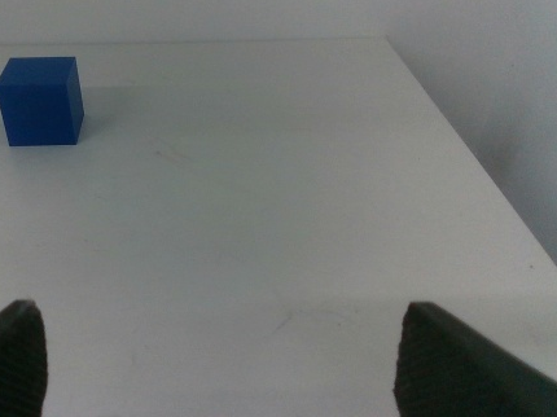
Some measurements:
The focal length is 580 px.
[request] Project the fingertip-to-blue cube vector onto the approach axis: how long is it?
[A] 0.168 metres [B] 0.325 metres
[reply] B
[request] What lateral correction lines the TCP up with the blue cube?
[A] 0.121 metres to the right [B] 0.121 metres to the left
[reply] B
